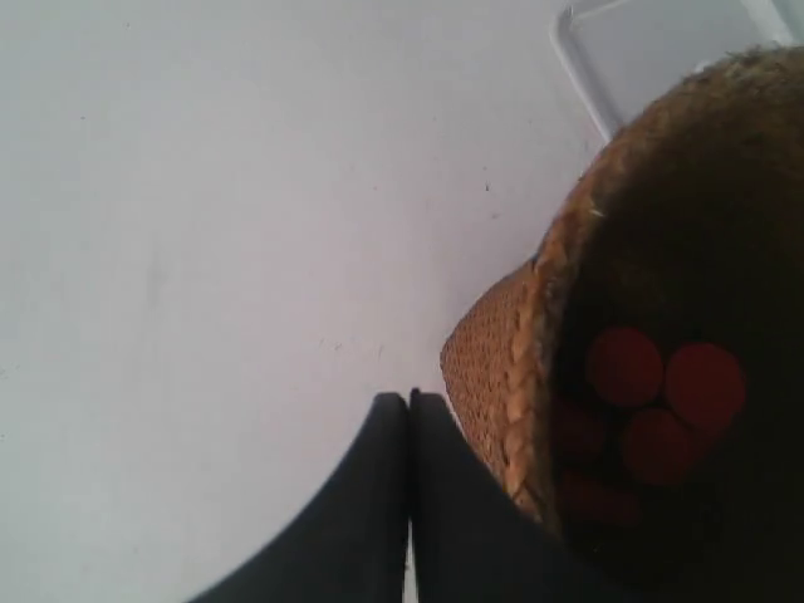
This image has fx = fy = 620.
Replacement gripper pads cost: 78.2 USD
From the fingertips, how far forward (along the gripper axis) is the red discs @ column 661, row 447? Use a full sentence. To be level with the red discs @ column 661, row 447, the gripper must still advance 8.2 inches.
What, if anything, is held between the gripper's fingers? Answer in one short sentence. Nothing can be seen held between the gripper's fingers.
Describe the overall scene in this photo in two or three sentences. A brown woven basket stands on a plain, pale surface, with several round red pieces lying inside it. Part of a white, tray-like object shows at the top right, and dark gripper fingers reach in from the bottom edge.
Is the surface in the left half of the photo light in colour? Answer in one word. Yes
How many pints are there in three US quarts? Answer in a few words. Six pints
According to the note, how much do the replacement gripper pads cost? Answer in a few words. 78.2 USD
